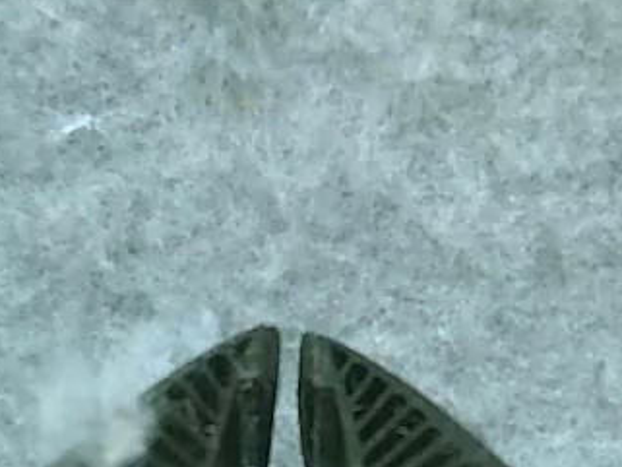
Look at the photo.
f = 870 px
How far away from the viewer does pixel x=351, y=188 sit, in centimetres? 13.8cm
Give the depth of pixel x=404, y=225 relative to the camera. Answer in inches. 5.4in
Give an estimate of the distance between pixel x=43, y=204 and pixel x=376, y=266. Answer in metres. 0.054m
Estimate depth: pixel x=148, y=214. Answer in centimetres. 14.0cm
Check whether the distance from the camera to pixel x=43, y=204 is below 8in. Yes
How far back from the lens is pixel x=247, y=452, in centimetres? 11.2cm
